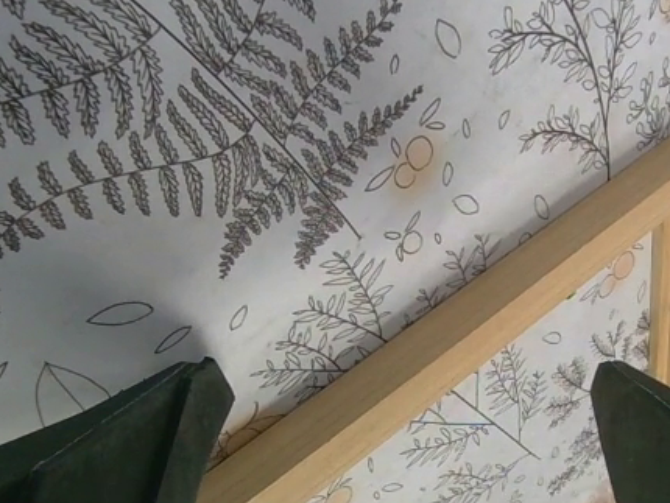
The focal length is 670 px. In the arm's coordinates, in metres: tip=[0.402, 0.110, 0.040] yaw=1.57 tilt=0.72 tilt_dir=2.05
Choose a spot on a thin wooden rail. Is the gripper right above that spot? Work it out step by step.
Thin wooden rail: pixel (667, 190)
Where the gripper would land: (333, 311)
Error right in the picture: about 0.118 m
Error up in the picture: about 0.006 m
Picture right, in the arm's axes = (cos(yaw), sin(yaw)) = (cos(1.57), sin(1.57)) = (0.001, 1.000)
Picture up, in the arm's axes = (-sin(yaw), cos(yaw)) = (-1.000, 0.001)
Move = error right * picture right + error up * picture up = 0.118 * (0.001, 1.000) + 0.006 * (-1.000, 0.001) = (-0.006, 0.118) m
Goal = tip + move = (0.402, 0.110) + (-0.006, 0.118) = (0.396, 0.228) m
Distance to move = sqrt((-0.006)^2 + 0.118^2) = 0.118 m
Lined up (within 0.02 m)? 0.118 >= 0.02, so no
